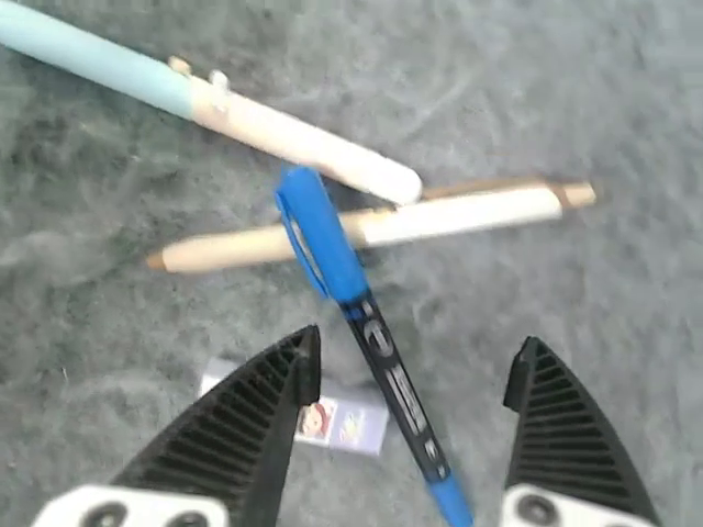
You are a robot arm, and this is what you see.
Guess how far the blue pen @ <330, 247> is from the lens. (Unit: centimeters) -> 14.3 centimetres
I'd like the distance from the camera to the spot at pixel <119, 199>. (Unit: centimeters) -> 15.7 centimetres
From the camera, how far is the spot at pixel <208, 450> in centimeters? -> 8.8 centimetres
Where along the depth axis is the spot at pixel <632, 121>, counting from the camera in centimeters? -> 16.9 centimetres
